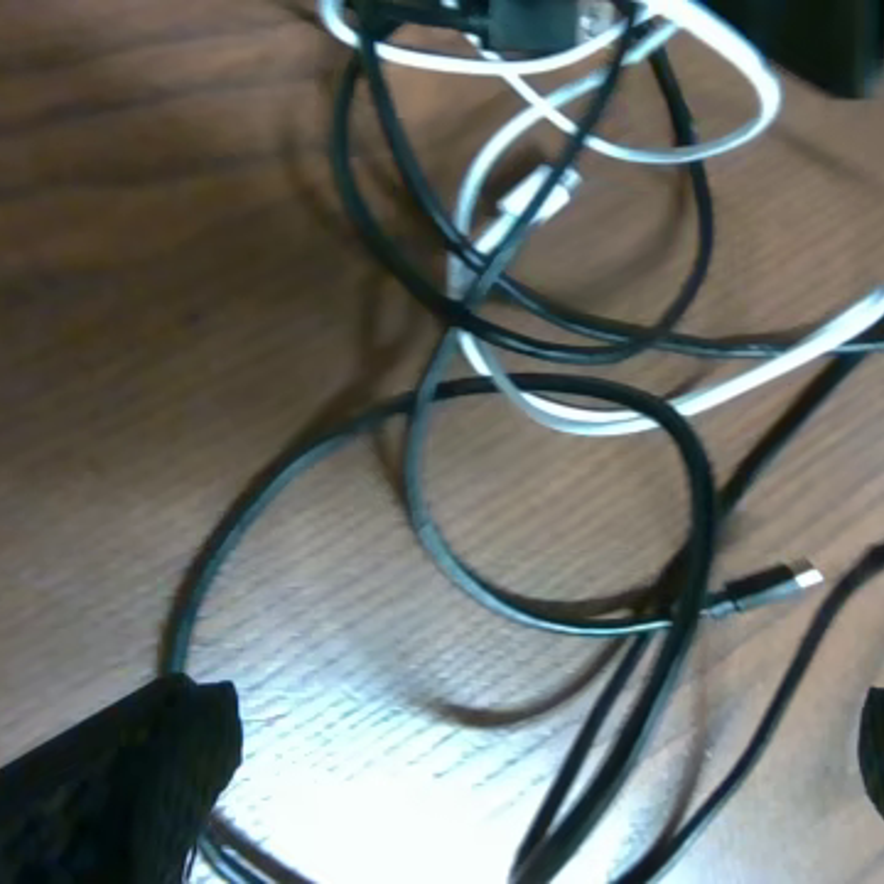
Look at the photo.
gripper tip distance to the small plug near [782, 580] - 16.5 centimetres.
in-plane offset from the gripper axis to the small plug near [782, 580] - 7.0 centimetres right; 7.3 centimetres down.
